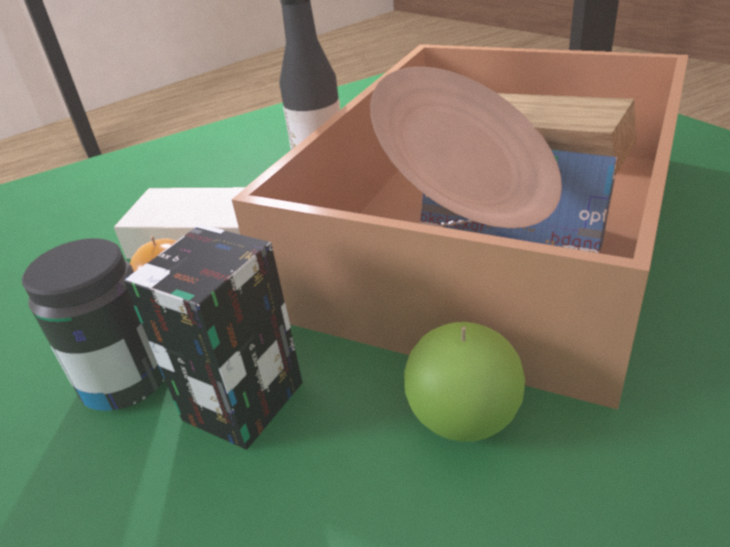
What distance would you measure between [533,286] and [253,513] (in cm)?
23.1

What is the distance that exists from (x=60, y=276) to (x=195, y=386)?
119mm

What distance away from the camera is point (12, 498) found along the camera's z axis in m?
0.411

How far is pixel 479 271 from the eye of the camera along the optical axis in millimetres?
406

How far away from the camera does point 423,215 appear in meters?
0.603

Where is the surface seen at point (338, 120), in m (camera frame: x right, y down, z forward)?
(-0.025, -0.148, 0.583)

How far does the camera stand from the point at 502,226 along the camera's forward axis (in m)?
0.452

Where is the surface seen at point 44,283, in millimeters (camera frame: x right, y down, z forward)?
(-214, 7, 405)

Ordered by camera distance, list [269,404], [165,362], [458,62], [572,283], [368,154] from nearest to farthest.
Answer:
[572,283] < [165,362] < [269,404] < [368,154] < [458,62]

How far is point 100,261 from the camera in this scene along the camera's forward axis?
0.421 meters

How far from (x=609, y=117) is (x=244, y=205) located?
1.039ft

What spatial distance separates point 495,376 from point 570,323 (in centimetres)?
6.7

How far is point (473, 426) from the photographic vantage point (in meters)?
0.376

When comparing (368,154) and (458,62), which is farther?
(458,62)

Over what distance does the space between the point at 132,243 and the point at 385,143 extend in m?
0.316

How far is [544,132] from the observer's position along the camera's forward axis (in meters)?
0.544

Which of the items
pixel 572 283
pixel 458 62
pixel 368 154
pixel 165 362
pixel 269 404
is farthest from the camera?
pixel 458 62

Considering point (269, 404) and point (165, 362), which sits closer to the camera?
point (165, 362)

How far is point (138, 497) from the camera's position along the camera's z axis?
1.320 feet

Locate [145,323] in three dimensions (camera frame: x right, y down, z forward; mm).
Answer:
(-142, 32, 392)

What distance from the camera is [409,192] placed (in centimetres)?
69.3

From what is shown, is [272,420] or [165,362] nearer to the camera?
[165,362]

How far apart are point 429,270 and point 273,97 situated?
255.3 centimetres
